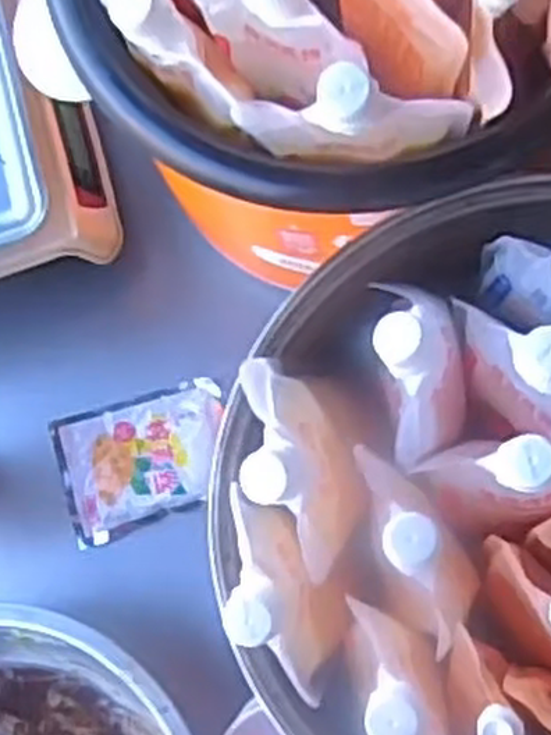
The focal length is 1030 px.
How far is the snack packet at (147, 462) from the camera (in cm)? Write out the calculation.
Endpoints: (55, 458), (223, 407)
Actual size ≈ 11.8 cm
Apparent size = √((223 - 55)² + (458 - 407)²) = 176 px
Distance from the camera = focal length · actual size / apparent size = 1030 · 11.8 / 176 = 69.1 cm
